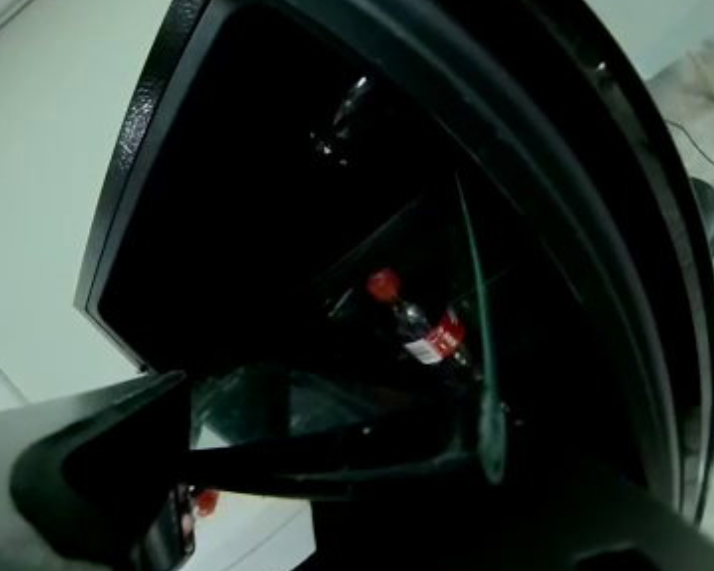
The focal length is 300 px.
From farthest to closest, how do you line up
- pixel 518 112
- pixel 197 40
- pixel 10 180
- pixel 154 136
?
1. pixel 10 180
2. pixel 154 136
3. pixel 197 40
4. pixel 518 112

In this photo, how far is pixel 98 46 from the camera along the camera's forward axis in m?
0.598

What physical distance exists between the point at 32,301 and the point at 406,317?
1101 millimetres

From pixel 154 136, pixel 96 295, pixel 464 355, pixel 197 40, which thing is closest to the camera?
pixel 197 40

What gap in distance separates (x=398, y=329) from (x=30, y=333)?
111.2 centimetres

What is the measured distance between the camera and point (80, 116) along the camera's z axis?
0.613m

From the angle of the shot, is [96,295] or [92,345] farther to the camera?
[92,345]

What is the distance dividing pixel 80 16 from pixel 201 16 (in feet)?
4.707

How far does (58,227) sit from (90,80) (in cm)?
57.4

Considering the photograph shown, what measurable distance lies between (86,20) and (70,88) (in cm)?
35.8

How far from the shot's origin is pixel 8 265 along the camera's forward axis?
0.558 meters

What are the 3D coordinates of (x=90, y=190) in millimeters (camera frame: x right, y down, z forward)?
(-831, -276, 665)

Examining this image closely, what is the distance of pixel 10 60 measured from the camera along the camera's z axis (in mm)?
422

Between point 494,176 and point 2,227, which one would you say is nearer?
point 494,176

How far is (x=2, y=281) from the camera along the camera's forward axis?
0.552 metres

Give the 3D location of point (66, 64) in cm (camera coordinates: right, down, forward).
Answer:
(-102.0, -79.7, 55.1)

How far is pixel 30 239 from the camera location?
1.926 feet

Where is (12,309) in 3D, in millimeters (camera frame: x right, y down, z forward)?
(-1082, 160, 578)

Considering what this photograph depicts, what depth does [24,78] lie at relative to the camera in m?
0.475

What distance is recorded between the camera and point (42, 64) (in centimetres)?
50.1

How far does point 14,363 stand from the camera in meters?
0.592

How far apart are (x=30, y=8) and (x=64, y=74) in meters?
0.522
